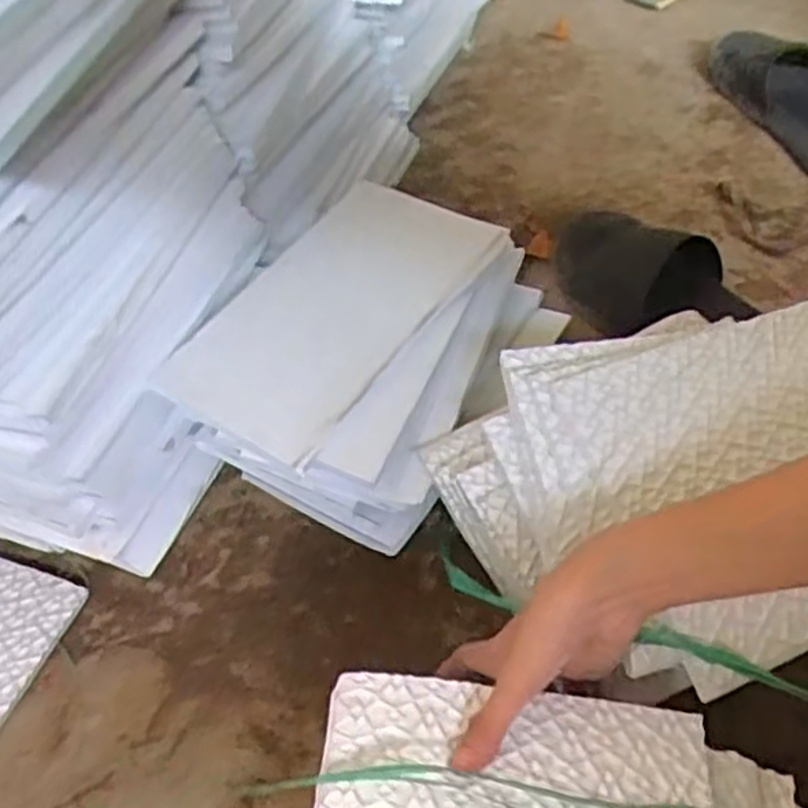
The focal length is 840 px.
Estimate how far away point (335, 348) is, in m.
0.605
